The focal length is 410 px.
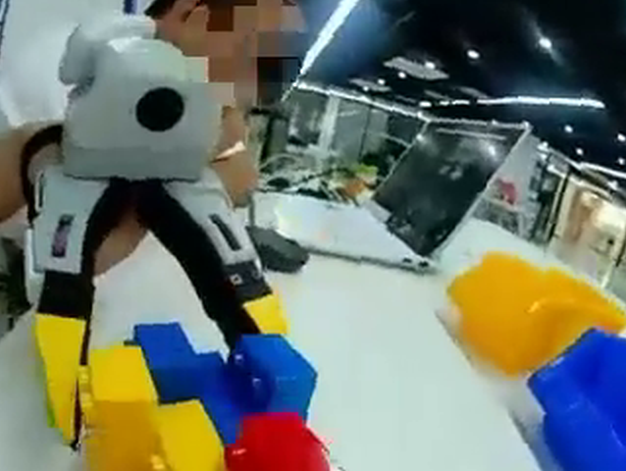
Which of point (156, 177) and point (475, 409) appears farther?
point (475, 409)

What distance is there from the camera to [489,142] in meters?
0.602

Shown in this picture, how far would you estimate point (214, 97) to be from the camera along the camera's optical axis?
191 mm

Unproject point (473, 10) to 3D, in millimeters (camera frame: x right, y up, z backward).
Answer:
(1621, 2244, -3411)

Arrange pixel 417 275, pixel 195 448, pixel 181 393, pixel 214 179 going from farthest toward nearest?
1. pixel 417 275
2. pixel 214 179
3. pixel 181 393
4. pixel 195 448

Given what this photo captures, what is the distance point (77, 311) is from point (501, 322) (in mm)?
329

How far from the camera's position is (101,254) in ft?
0.689

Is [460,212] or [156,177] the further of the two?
[460,212]

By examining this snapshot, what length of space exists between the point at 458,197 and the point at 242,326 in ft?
1.602

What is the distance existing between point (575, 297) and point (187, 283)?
1.343 ft

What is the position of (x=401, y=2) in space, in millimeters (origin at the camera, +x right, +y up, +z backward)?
(1006, 2484, -3832)

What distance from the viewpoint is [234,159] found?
664 millimetres

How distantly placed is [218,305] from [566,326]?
311mm

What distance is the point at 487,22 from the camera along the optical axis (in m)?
3.512

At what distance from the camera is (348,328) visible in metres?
0.338

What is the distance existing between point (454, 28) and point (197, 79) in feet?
15.282

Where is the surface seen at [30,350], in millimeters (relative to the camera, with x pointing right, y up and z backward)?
(-173, -65, -205)

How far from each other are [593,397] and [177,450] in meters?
0.316

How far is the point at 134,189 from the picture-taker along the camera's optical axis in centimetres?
20.6

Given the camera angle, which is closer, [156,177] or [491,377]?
[156,177]

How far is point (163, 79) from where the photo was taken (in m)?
0.170

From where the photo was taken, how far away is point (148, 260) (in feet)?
1.285

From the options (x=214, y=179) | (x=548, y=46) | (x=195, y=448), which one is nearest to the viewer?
(x=195, y=448)
